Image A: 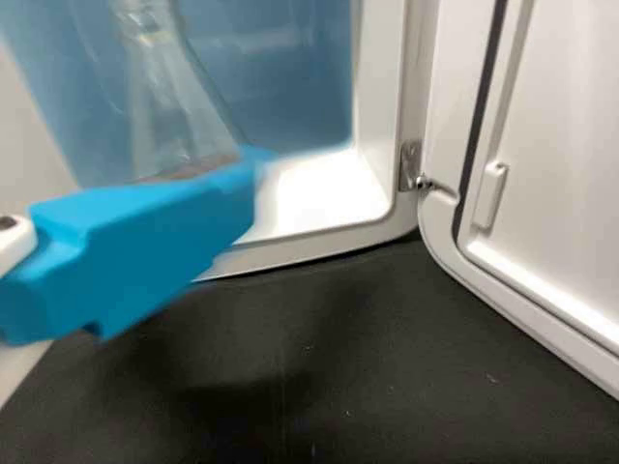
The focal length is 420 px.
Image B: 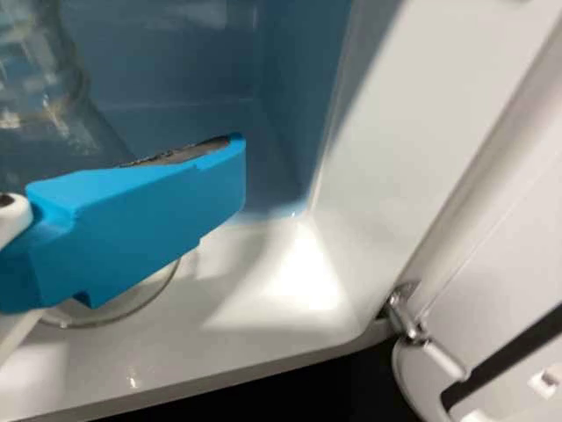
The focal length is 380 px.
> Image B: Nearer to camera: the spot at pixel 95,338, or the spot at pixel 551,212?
The spot at pixel 551,212, I think.
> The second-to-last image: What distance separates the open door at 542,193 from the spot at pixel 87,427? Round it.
Looks like 0.24 m.
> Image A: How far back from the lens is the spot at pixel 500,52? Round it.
0.17 m.
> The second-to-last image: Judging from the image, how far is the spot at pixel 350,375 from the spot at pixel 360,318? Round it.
That's roughly 0.04 m.
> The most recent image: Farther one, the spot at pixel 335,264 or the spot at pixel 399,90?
The spot at pixel 335,264 is the more distant one.
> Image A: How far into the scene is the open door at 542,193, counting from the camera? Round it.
The open door at 542,193 sits about 0.19 m away.
